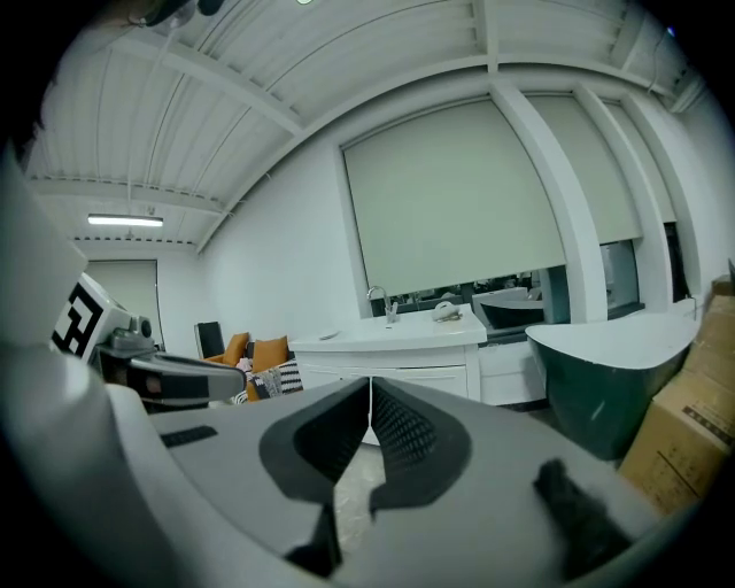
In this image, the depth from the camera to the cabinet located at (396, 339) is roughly 26.9 in.
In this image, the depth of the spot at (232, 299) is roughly 94.0 in.
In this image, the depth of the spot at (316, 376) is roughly 37.1 in.
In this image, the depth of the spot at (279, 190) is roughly 69.3 in.
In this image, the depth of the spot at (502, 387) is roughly 35.7 in.
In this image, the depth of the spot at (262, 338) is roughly 79.3 in.
